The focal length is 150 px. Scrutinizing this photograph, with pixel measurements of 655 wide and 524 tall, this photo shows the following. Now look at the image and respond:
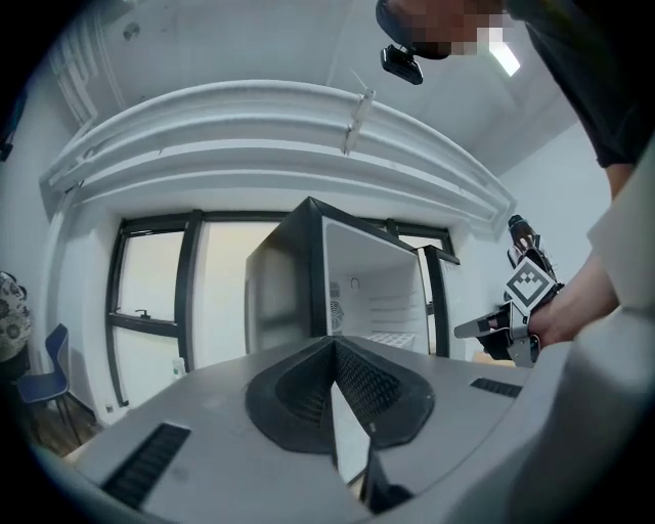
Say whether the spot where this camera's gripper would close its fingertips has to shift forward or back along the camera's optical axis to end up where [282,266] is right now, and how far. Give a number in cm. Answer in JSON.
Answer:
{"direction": "forward", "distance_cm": 10.6}

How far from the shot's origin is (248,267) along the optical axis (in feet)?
1.317

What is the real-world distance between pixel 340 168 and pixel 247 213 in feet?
2.597

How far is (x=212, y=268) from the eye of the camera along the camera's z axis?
0.971 m

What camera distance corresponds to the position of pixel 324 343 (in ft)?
0.322

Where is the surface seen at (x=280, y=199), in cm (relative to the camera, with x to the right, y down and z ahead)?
(-34.8, -43.7, 101.2)

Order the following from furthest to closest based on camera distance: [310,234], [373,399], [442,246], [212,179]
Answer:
[442,246], [212,179], [310,234], [373,399]

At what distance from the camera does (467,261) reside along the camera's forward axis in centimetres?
142.5

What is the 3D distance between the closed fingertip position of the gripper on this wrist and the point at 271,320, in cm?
16.3

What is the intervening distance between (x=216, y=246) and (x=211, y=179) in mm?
482

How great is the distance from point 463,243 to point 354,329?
1.826 metres

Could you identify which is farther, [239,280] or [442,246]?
[442,246]

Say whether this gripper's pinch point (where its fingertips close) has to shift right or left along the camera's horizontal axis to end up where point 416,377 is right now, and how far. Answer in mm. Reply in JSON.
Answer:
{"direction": "right", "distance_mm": 30}

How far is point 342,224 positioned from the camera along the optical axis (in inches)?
8.67

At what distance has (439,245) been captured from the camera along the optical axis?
1634mm

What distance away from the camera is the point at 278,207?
1.099 meters

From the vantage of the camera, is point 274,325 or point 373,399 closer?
point 373,399

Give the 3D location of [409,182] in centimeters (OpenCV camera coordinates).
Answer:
(70.6, -70.3, 120.7)

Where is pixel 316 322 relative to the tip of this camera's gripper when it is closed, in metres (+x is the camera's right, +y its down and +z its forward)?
(-0.022, 0.011, 0.044)

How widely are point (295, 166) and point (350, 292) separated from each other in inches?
37.99

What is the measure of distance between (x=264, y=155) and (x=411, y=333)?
1233mm

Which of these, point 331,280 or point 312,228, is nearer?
point 312,228

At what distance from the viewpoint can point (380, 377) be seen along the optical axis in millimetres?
65

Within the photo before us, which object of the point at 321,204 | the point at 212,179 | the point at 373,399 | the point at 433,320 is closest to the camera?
the point at 373,399

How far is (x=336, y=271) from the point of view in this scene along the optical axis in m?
0.478

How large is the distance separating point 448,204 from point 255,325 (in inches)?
77.63

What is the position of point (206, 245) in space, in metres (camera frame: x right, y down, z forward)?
(-0.948, -0.124, 0.991)
